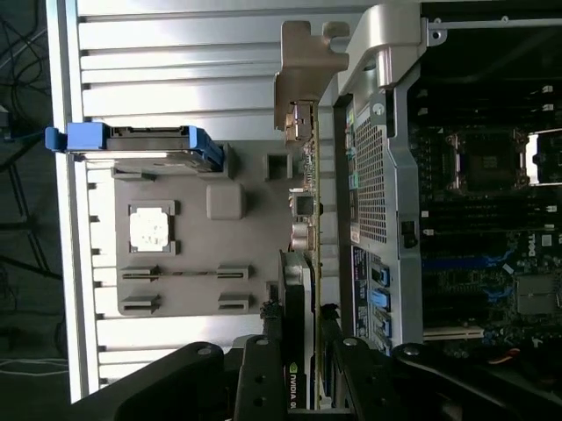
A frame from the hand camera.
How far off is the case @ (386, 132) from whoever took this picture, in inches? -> ~10.5 in
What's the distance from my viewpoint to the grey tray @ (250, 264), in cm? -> ~41.7 cm
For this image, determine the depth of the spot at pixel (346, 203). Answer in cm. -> ~40.4 cm
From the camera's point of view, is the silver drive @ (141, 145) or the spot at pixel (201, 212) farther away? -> The spot at pixel (201, 212)
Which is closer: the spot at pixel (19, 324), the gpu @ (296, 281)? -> The gpu @ (296, 281)
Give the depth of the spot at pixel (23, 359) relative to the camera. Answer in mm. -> ~1277 mm
